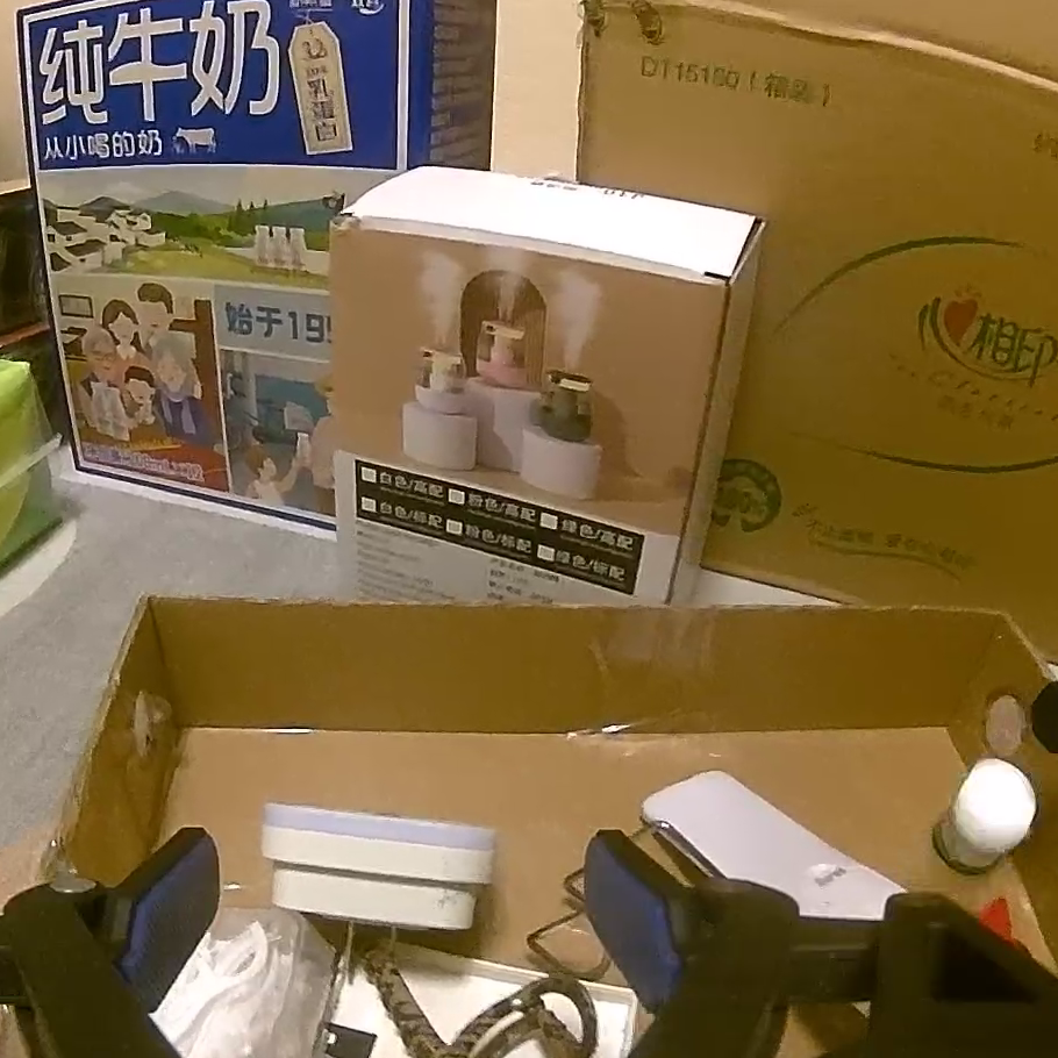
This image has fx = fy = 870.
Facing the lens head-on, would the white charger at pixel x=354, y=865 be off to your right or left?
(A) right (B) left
(A) right
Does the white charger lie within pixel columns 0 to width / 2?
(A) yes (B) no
(A) yes
